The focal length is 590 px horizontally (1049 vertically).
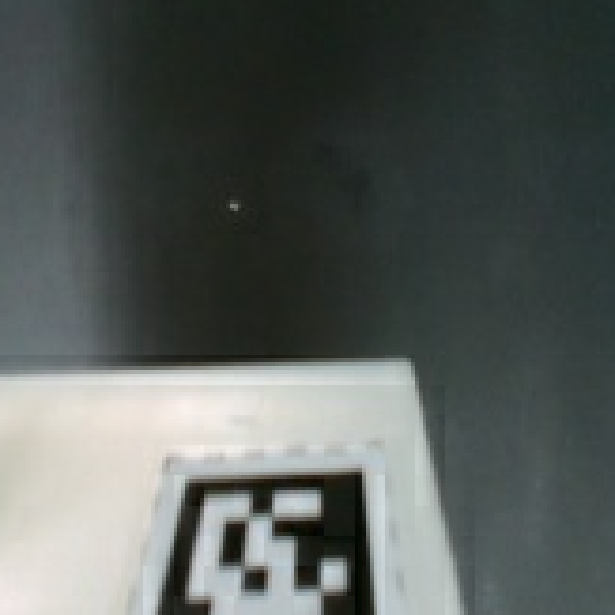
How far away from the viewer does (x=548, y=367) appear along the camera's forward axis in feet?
0.45

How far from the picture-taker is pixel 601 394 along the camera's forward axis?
0.14m

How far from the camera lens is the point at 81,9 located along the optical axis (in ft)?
0.44

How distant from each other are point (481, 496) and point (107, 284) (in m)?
0.10

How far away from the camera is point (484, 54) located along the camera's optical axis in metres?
0.13

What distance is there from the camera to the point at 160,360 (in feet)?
0.48

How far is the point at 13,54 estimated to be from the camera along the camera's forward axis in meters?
0.14

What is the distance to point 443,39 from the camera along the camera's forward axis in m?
0.13

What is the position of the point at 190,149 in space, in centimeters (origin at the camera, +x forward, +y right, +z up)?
(13.8, -2.7, 2.0)

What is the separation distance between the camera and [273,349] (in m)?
0.14

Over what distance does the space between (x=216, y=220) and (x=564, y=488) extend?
0.297 ft

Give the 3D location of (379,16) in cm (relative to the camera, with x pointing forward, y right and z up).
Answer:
(12.8, 1.5, 3.5)

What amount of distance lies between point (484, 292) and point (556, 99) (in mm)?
28

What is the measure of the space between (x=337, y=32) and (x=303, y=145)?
16mm

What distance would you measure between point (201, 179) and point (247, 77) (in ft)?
0.06

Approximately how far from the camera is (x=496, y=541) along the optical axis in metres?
0.15

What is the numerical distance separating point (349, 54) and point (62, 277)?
7.5 cm

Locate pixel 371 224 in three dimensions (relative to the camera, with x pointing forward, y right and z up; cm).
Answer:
(13.6, 1.5, 1.1)
